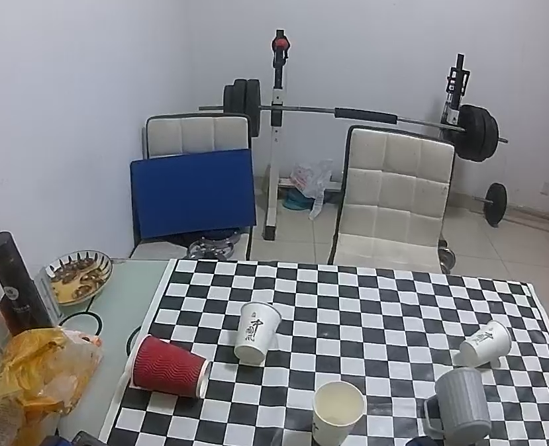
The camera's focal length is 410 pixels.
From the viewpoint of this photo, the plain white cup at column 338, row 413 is 50.9 centimetres away.
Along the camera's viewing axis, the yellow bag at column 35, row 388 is 40.3 centimetres out.
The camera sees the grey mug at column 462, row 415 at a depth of 51.7 centimetres.
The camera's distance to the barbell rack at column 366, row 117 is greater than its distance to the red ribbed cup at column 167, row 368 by 157.8 centimetres.
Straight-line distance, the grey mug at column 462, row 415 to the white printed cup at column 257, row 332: 36.1 centimetres.
